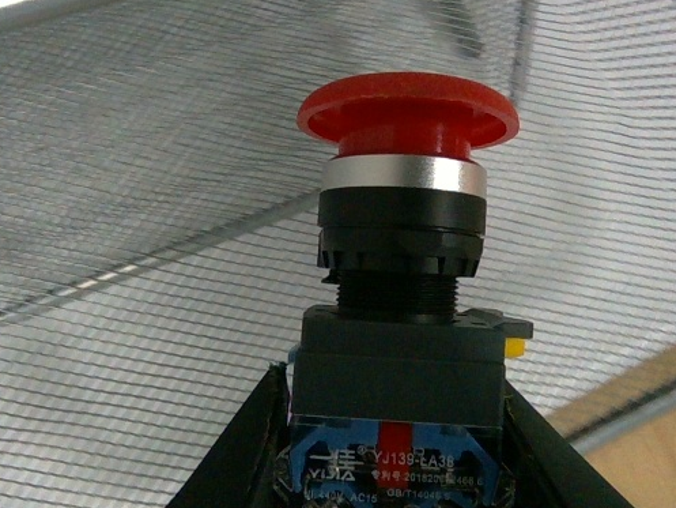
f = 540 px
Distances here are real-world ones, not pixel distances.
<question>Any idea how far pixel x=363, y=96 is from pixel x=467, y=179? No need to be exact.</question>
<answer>about 2 cm</answer>
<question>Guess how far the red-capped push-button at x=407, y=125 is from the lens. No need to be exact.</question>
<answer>about 8 cm</answer>
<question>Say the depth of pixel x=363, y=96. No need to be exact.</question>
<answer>about 8 cm</answer>
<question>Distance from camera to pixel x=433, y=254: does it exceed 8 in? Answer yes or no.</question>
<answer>no</answer>
